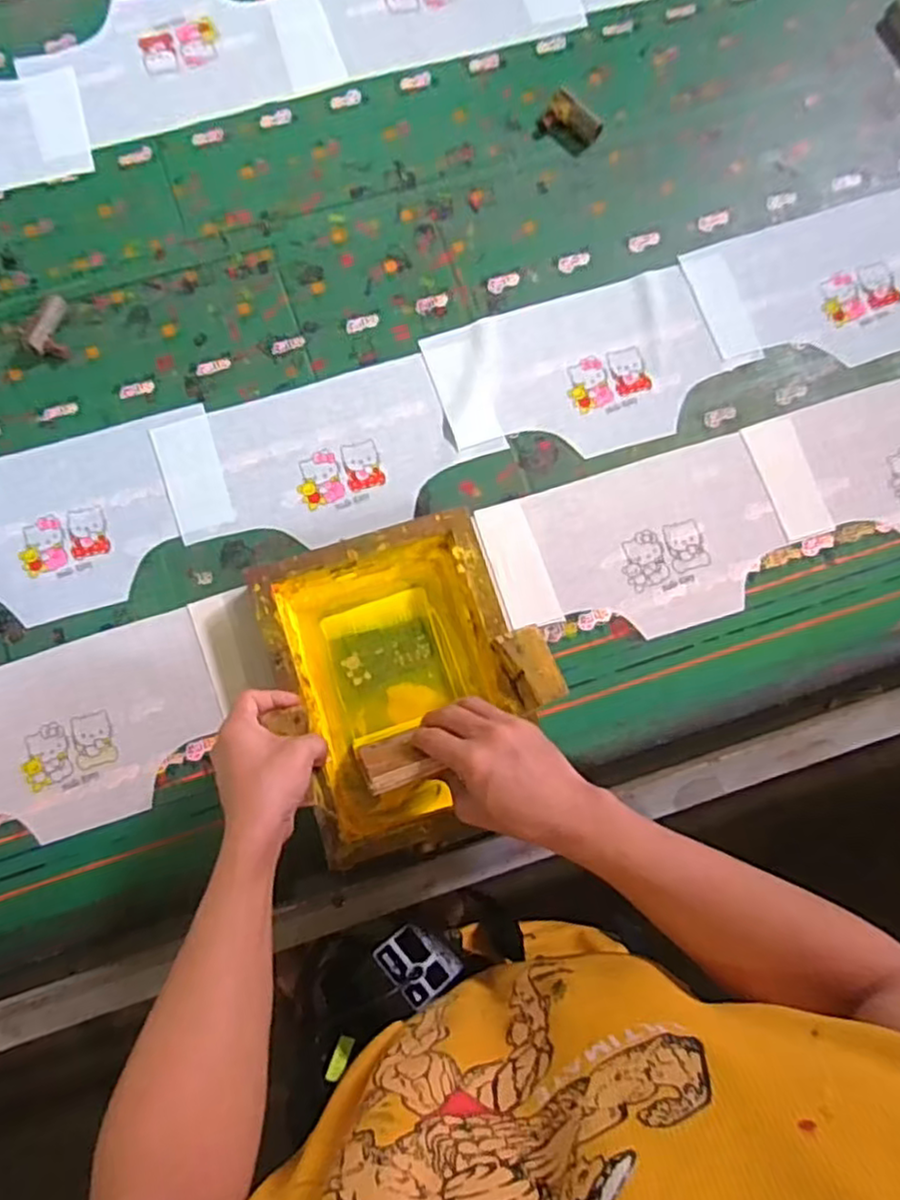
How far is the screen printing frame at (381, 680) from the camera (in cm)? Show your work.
Edges: (353, 539), (440, 841)
Real size ≈ 27.4 cm
Apparent size = √((440 - 353)² + (841 - 539)²) = 314 px
Focal length ≈ 690 px
Depth = focal length · real size / apparent size = 690 · 27.4 / 314 = 60.2 cm
